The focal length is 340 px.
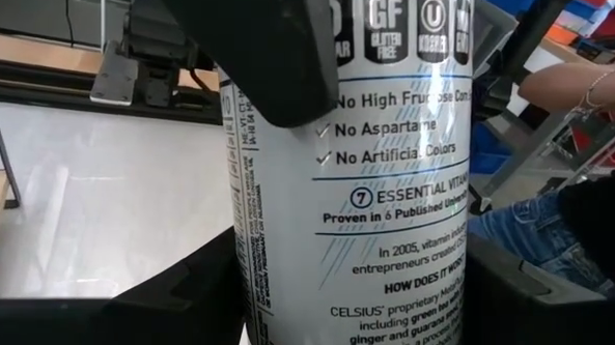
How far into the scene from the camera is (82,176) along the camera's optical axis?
1.237ft

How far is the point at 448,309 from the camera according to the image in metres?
0.07

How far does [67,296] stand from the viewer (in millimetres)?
285

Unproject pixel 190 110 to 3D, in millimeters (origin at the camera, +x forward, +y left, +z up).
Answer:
(520, 182, 97)

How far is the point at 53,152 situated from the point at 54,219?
0.10 meters

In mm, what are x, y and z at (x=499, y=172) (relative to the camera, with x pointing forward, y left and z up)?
(2168, -1240, -1)

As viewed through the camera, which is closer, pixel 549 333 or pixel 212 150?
pixel 549 333

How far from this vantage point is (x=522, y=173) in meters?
2.15

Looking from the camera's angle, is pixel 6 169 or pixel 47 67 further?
pixel 47 67

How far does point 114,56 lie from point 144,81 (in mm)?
119

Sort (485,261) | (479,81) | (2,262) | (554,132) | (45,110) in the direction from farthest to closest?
(554,132) → (479,81) → (45,110) → (2,262) → (485,261)

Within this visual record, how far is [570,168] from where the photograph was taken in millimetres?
2504

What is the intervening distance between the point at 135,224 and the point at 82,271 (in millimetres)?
69

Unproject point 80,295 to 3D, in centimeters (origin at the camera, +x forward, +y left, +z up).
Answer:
(28.7, 19.8, -10.8)

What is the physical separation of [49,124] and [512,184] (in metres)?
2.58

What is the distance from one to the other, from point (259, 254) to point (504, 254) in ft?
0.19

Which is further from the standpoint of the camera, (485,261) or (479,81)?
(479,81)

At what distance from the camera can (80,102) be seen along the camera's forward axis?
1.481 ft

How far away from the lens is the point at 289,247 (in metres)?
0.06

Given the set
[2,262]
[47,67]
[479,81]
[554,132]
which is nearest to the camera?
[2,262]

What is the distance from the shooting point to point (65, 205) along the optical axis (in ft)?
1.13

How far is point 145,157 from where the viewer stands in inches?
16.98
